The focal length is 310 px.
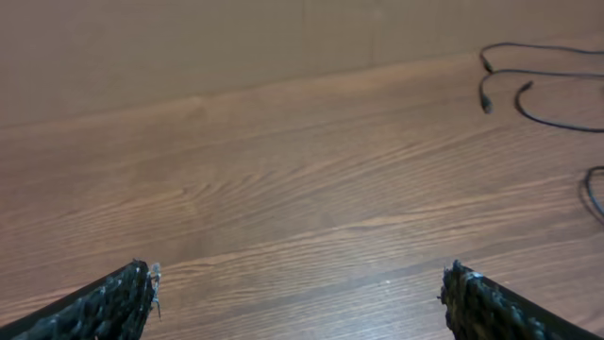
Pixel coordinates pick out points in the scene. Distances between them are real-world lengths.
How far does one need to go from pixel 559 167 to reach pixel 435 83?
263mm

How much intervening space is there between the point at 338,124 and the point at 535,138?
31.8 centimetres

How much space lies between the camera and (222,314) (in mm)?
328

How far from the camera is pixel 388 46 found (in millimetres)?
653

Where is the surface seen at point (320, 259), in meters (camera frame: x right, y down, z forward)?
(0.021, 0.106, 0.366)

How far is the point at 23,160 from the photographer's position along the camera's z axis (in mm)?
521

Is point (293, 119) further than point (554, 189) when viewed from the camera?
Yes

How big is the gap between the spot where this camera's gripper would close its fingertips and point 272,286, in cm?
27.1

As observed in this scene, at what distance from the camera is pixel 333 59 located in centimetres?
64.6

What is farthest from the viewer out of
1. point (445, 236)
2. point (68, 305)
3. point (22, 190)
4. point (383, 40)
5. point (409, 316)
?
point (383, 40)

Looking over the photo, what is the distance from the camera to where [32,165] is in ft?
1.672

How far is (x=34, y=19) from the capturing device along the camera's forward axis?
48.4cm

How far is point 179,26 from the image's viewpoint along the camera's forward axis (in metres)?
0.537

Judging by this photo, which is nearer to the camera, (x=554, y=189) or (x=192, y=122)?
(x=554, y=189)

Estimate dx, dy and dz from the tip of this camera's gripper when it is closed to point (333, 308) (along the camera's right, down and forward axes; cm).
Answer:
(3.4, 11.3, 23.1)

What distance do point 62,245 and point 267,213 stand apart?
0.891 ft

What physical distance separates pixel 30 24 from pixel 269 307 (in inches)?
22.69

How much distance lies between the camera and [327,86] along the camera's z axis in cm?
62.7

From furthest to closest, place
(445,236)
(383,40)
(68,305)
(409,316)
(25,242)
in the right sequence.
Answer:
(383,40), (25,242), (445,236), (409,316), (68,305)

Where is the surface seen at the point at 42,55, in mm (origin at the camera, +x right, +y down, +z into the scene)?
(-446, -198, 521)

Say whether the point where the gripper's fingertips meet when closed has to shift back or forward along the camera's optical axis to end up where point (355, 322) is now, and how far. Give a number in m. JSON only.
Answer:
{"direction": "forward", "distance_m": 0.220}

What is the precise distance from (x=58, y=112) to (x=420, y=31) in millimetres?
753

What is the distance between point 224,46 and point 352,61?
0.880 ft

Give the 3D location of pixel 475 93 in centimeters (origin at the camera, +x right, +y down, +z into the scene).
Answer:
(32.9, -14.6, 58.2)

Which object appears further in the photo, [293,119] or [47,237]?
[293,119]

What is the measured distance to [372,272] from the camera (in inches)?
13.83

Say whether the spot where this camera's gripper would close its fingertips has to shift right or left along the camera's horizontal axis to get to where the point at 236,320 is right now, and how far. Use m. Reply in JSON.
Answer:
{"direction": "left", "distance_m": 0.069}
